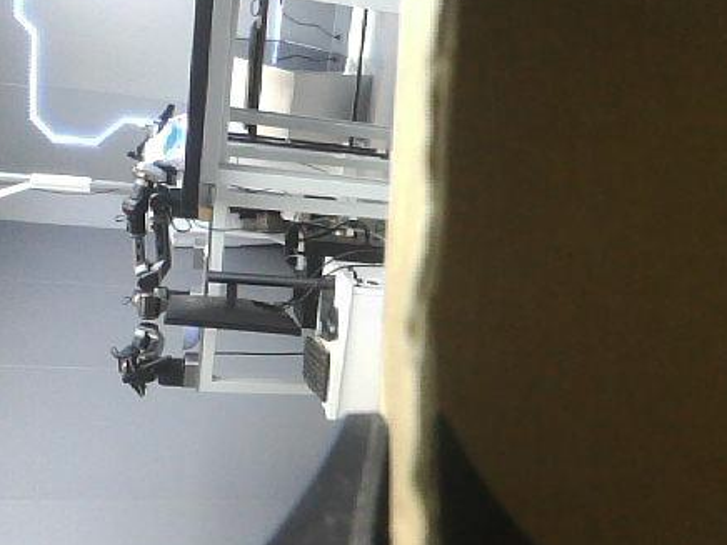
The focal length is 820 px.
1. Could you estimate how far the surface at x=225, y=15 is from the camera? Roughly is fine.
2.2 m.
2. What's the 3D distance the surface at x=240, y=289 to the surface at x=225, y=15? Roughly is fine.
Roughly 0.9 m in a straight line.
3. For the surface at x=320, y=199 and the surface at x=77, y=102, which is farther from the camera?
The surface at x=77, y=102 sits farther back.
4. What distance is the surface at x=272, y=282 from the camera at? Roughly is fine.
The surface at x=272, y=282 sits about 2.7 m away.
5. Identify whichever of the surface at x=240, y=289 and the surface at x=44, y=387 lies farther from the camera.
The surface at x=44, y=387 is deeper.
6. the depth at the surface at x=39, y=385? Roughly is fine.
Close to 3.9 m.
